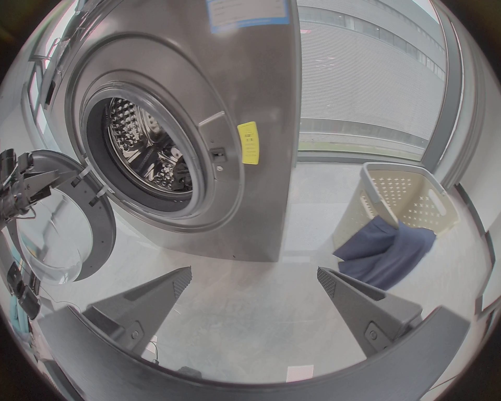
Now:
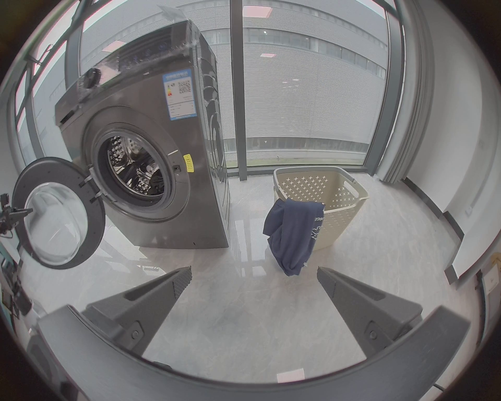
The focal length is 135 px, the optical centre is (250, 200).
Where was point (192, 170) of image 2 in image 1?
[254, 159]
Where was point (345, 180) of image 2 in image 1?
[431, 188]
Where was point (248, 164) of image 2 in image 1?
[296, 147]
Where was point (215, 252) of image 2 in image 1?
[259, 266]
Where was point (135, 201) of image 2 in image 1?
[152, 200]
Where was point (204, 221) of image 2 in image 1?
[256, 237]
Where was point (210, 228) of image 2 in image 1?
[262, 244]
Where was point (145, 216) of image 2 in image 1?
[167, 221]
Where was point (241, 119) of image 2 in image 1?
hidden
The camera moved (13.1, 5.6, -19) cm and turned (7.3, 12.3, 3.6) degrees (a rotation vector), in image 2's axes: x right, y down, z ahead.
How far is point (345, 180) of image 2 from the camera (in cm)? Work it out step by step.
In image 1: (431, 188)
Lens distortion: too large to triangulate
Estimated depth ≈ 57.6 cm
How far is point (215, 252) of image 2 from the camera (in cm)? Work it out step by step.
In image 1: (259, 266)
Lens distortion: small
Corrected for the turn = (259, 266) rotated by (-7.3, -12.3, -3.6) degrees = (234, 290)
Disparity in y = 290 - 252 = 38 px
Pixels from centre = 290 - 200 = 90 px
Depth = (focal length * move down - pixels from centre * move ahead) / disparity = (135 * 5.6 - 90 * (-19)) / 38 = (756 - (-1710)) / 38 = 2466 / 38 = 64.9 cm
